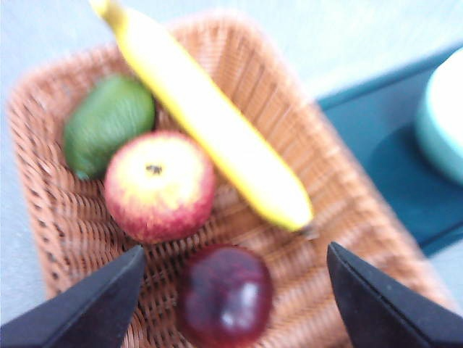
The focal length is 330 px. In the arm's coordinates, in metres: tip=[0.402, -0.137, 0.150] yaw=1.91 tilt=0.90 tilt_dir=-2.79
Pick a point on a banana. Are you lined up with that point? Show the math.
Banana: pixel (163, 64)
Going straight down, the gripper lands at: (241, 288)
Error right in the image ≈ -0.052 m
Error up in the image ≈ 0.144 m
Image right, in the arm's axes = (cos(yaw), sin(yaw)) = (cos(1.91), sin(1.91)) = (-0.333, 0.943)
Image up, in the arm's axes = (-sin(yaw), cos(yaw)) = (-0.943, -0.333)
Move = error right × image right + error up × image up = -0.052 × (-0.333, 0.943) + 0.144 × (-0.943, -0.333) = (-0.118, -0.097) m
New position = tip + move = (0.402, -0.137) + (-0.118, -0.097) = (0.284, -0.234) m
Length of the move = √((-0.118)² + (-0.097)²) = 0.153 m
Lined up (within 0.02 m)? 0.153 ≥ 0.02, so no
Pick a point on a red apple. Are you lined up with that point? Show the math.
Red apple: pixel (160, 180)
Going straight down, the gripper lands at: (241, 288)
Error right in the image ≈ -0.047 m
Error up in the image ≈ 0.059 m
Image right, in the arm's axes = (cos(yaw), sin(yaw)) = (cos(1.91), sin(1.91)) = (-0.333, 0.943)
Image up, in the arm's axes = (-sin(yaw), cos(yaw)) = (-0.943, -0.333)
Move = error right × image right + error up × image up = -0.047 × (-0.333, 0.943) + 0.059 × (-0.943, -0.333) = (-0.040, -0.064) m
New position = tip + move = (0.402, -0.137) + (-0.040, -0.064) = (0.362, -0.201) m
Length of the move = √((-0.040)² + (-0.064)²) = 0.075 m
Lined up (within 0.02 m)? 0.075 ≥ 0.02, so no
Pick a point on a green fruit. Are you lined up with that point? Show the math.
Green fruit: pixel (116, 112)
Going straight down, the gripper lands at: (241, 288)
Error right in the image ≈ -0.086 m
Error up in the image ≈ 0.119 m
Image right, in the arm's axes = (cos(yaw), sin(yaw)) = (cos(1.91), sin(1.91)) = (-0.333, 0.943)
Image up, in the arm's axes = (-sin(yaw), cos(yaw)) = (-0.943, -0.333)
Move = error right × image right + error up × image up = -0.086 × (-0.333, 0.943) + 0.119 × (-0.943, -0.333) = (-0.084, -0.121) m
New position = tip + move = (0.402, -0.137) + (-0.084, -0.121) = (0.318, -0.258) m
Length of the move = √((-0.084)² + (-0.121)²) = 0.147 m
Lined up (within 0.02 m)? 0.147 ≥ 0.02, so no
